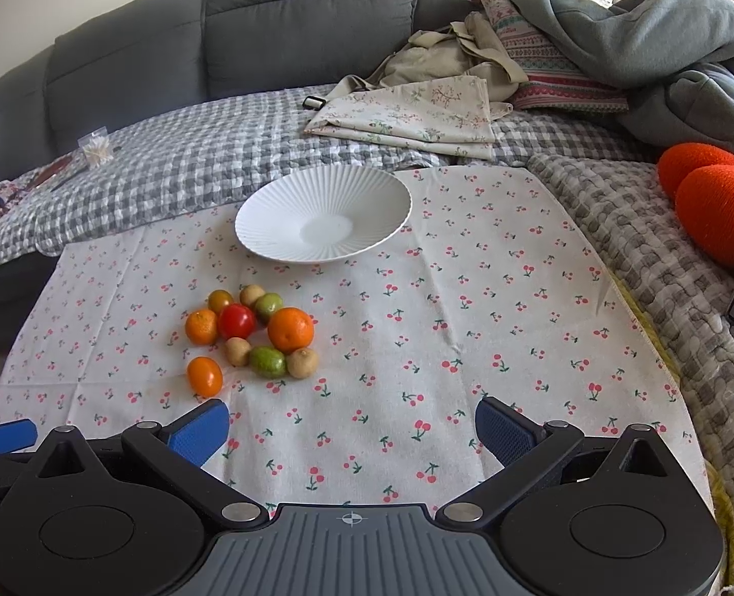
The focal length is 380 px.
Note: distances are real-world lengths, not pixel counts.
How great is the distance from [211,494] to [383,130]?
1.933 ft

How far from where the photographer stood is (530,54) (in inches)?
23.29

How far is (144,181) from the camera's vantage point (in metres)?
0.54

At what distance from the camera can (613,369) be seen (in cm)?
28.7

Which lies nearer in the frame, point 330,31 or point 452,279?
point 452,279

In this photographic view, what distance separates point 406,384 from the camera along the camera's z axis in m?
0.31

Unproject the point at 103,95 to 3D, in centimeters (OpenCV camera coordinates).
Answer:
(-77.7, -61.8, 81.3)

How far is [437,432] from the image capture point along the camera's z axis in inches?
11.02

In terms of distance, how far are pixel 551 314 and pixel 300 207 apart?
1.124 feet

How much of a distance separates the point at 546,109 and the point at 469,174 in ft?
1.01

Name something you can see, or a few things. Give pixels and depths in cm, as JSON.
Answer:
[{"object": "empty white ribbed plate", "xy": [323, 214], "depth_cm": 49.9}]

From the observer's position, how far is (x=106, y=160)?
646mm

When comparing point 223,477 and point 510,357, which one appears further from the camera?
point 510,357

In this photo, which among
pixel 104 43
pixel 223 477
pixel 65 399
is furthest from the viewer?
pixel 104 43

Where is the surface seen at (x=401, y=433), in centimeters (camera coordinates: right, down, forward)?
(2.7, 10.5, 28.1)

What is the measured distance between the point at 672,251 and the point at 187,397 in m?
0.53

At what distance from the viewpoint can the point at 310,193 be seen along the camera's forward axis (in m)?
0.51

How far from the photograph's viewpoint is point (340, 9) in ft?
2.57
